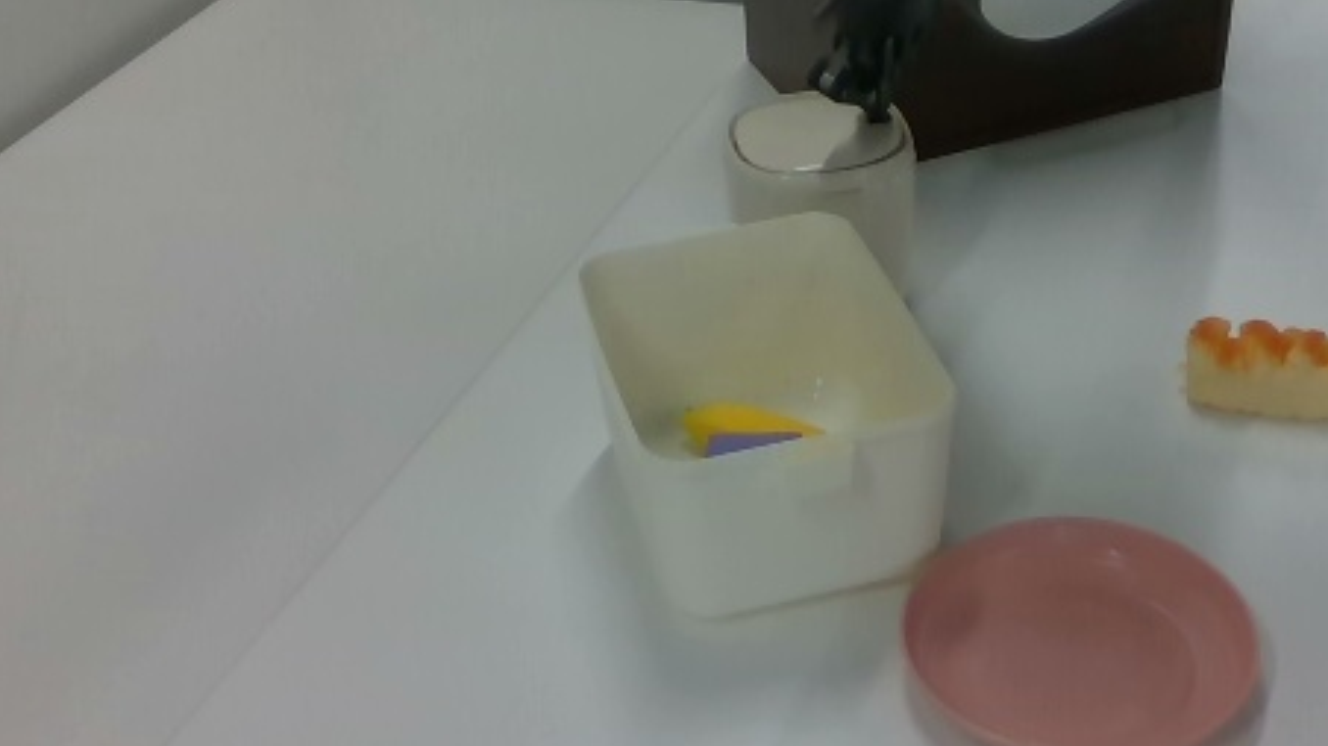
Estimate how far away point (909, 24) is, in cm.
113.9
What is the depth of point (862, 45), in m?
1.160
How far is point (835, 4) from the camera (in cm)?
114.4
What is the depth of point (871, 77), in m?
1.225
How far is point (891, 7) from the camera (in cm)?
111.9
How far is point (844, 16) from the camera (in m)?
1.144
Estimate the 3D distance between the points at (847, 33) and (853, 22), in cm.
1.5
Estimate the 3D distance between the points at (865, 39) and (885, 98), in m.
0.111
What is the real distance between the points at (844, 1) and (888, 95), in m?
0.136
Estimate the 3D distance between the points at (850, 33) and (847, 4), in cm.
2.7
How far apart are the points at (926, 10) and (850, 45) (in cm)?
5.6
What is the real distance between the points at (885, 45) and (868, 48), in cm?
1.3
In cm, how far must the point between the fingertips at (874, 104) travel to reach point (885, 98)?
1.5
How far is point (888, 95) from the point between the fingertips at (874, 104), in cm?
2.1
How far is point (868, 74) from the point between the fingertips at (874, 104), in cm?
5.2
